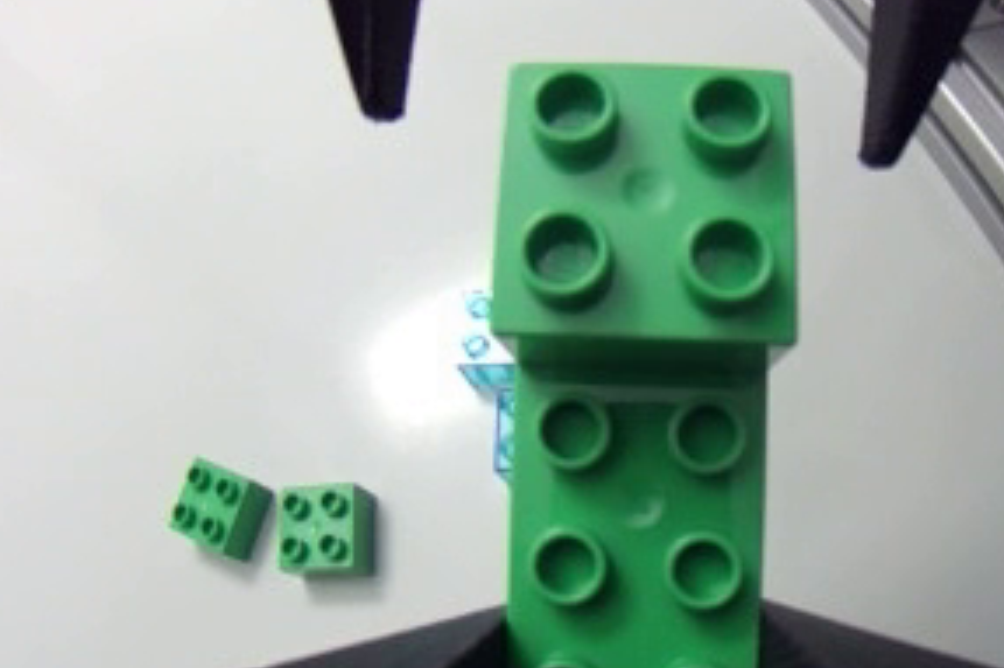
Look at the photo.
Measured across, the square green brick at (648, 208) comes to 3.3 centimeters.
The distance from the camera to the long green duplo brick at (631, 627) is 9.0 centimeters.
From the viewpoint of this photo, the square green brick at (648, 208) is 8.7 centimeters away.
